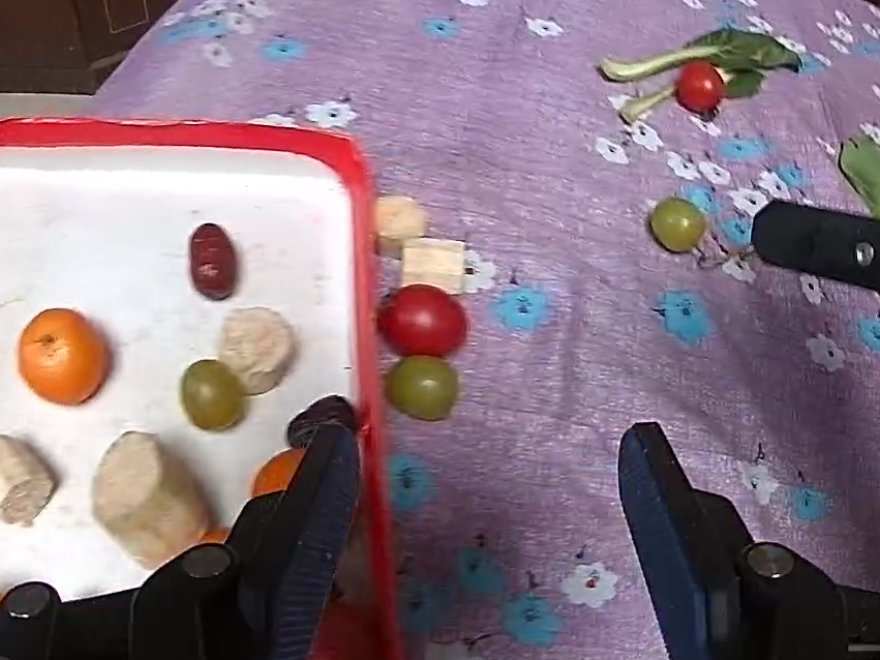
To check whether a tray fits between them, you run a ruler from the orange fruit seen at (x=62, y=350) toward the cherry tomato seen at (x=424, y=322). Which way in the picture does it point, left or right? Right
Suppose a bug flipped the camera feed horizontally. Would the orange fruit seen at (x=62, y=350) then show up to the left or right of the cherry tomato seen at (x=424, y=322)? Right
